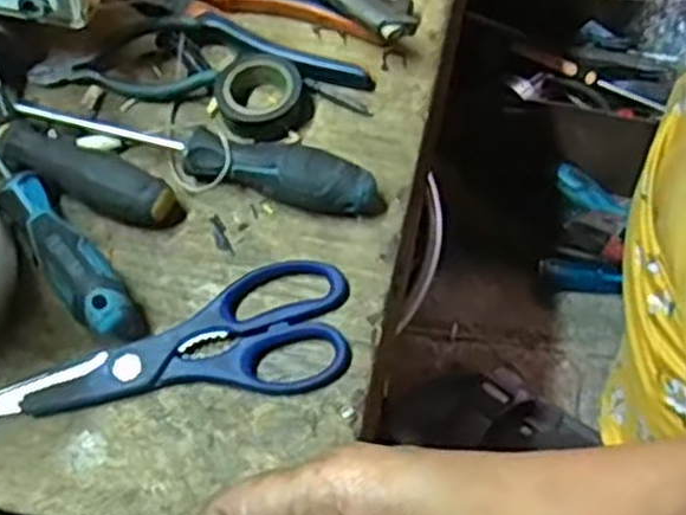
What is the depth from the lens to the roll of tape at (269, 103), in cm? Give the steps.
Opposite edges: (213, 97), (311, 98)
True size across the line of sight ~ 5.9 cm
Apparent size = sqrt((311 - 213)**2 + (98 - 97)**2) = 98 px
Focal length ~ 890 px
Distance from the camera = focal length * true size / apparent size = 890 * 5.9 / 98 = 53.6 cm
